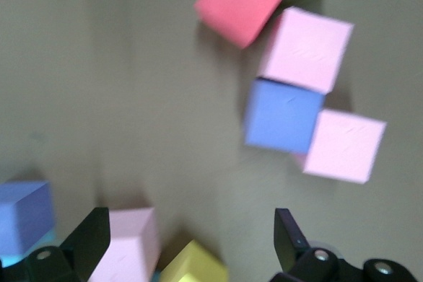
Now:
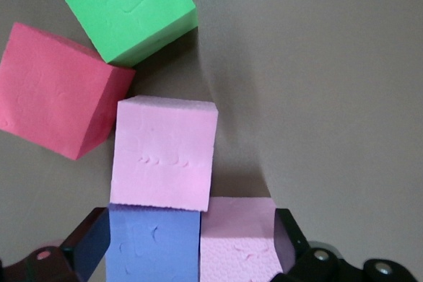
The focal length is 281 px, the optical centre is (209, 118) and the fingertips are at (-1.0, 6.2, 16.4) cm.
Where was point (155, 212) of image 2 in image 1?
[292, 89]
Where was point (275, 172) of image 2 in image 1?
[360, 96]
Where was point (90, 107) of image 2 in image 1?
[268, 7]
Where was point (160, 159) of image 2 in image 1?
[306, 51]
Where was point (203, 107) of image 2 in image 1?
[339, 22]
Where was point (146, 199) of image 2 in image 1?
[292, 76]
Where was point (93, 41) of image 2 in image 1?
out of view
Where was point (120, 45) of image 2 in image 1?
out of view
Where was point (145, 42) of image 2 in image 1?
out of view
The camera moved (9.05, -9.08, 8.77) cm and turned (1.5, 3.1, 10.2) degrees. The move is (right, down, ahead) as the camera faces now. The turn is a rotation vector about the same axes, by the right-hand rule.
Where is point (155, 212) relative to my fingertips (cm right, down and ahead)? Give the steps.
In image 1: (292, 89)
Lens distortion: small
Corrected for the turn = (292, 89) rotated by (-1.5, -3.1, -10.2) degrees = (270, 84)
Shift in y = 84 - 212 = -128 px
Pixels from centre = 84 - 118 = -34 px
Depth = (focal length * move down - pixels from centre * move ahead) / shift = (281 * (-9.08) - (-34) * 8.77) / (-128) = (-2551.48 - (-298.18)) / (-128) = -2253.3 / (-128) = 17.6 cm
Right of the camera = (x - centre x) * depth / focal length = (155 - 209) * 17.6 / 281 = -3.4 cm
Down from the camera = (y - centre y) * depth / focal length = (212 - 118) * 17.6 / 281 = 5.9 cm
Offset = (right, down, depth) - fingertips = (-3.4, 5.9, 17.6) - (-1.0, 6.2, 16.4) = (-2.4, -0.3, 1.2) cm
Between the fingers? maybe
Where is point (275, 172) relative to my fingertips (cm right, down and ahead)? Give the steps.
In image 1: (360, 96)
Lens distortion: small
Corrected for the turn = (360, 96) rotated by (-1.5, -3.1, -10.2) degrees = (335, 80)
Shift in y = 80 - 172 = -92 px
Pixels from centre = 80 - 118 = -38 px
Depth = (focal length * move down - pixels from centre * move ahead) / shift = (281 * (-9.08) - (-38) * 8.77) / (-92) = (-2551.48 - (-333.26)) / (-92) = -2218.22 / (-92) = 24.1 cm
Right of the camera = (x - centre x) * depth / focal length = (275 - 209) * 24.1 / 281 = 5.7 cm
Down from the camera = (y - centre y) * depth / focal length = (172 - 118) * 24.1 / 281 = 4.6 cm
Offset = (right, down, depth) - fingertips = (5.7, 4.6, 24.1) - (-1.0, 6.2, 16.4) = (6.7, -1.6, 7.7) cm
Between the fingers? no
